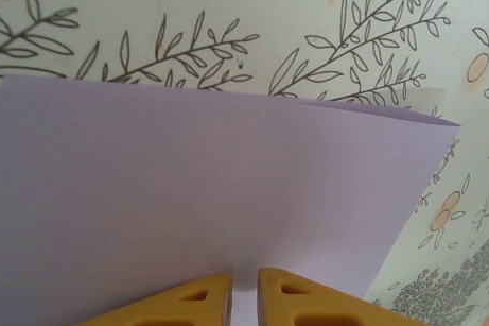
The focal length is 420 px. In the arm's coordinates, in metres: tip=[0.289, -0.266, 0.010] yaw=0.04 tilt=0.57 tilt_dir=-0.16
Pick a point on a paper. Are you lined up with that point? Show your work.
Paper: at (123, 192)
Spot straight below the gripper: (241, 287)
Error right in the image ≈ -0.021 m
Error up in the image ≈ 0.037 m
Image right, in the arm's axes = (cos(yaw), sin(yaw)) = (cos(0.04), sin(0.04)) = (0.999, 0.040)
Image up, in the arm's axes = (-sin(yaw), cos(yaw)) = (-0.040, 0.999)
Move = error right · image right + error up · image up = -0.021 · (0.999, 0.040) + 0.037 · (-0.040, 0.999) = (-0.022, 0.036) m
Goal = tip + move = (0.289, -0.266) + (-0.022, 0.036) = (0.267, -0.230) m
Distance to move = √((-0.022)² + 0.036²) = 0.042 m
Lined up (within 0.02 m)? 0.042 ≥ 0.02, so no
